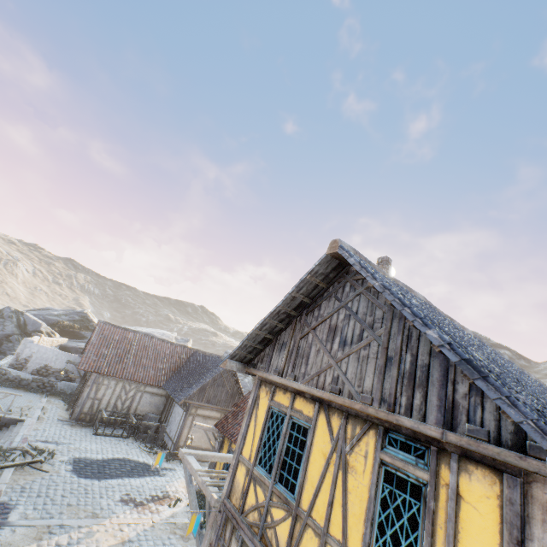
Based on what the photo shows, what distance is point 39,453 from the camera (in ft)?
39.3

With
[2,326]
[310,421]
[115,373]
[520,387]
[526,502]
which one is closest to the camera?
[526,502]

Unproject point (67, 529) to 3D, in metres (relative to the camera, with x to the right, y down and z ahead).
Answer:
(-6.32, 7.84, 8.38)

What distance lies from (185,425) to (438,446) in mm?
16162

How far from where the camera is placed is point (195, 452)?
30.0 ft

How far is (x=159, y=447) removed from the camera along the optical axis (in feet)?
54.5

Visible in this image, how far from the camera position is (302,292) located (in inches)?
250

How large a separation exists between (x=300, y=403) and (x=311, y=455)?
0.99 m

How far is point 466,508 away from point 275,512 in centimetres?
354

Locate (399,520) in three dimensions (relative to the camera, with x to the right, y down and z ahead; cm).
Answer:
(168, 330, 365)

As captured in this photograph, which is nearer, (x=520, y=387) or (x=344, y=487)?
(x=520, y=387)

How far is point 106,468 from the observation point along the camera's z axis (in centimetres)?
1249

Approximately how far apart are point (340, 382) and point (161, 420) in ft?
61.7

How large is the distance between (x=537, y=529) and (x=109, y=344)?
72.6 ft

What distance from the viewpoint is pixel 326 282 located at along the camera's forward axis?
6.27m

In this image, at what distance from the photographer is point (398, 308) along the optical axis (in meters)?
3.91

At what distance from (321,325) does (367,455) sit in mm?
2448

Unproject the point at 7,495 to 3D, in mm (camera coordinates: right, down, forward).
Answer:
(-8791, 7324, 9031)

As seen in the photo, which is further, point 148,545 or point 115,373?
point 115,373

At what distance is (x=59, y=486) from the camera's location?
1026 centimetres

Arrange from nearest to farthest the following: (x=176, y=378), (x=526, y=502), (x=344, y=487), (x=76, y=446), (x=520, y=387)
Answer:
(x=526, y=502), (x=520, y=387), (x=344, y=487), (x=76, y=446), (x=176, y=378)

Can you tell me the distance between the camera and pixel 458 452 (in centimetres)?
342

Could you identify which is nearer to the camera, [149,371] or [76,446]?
[76,446]
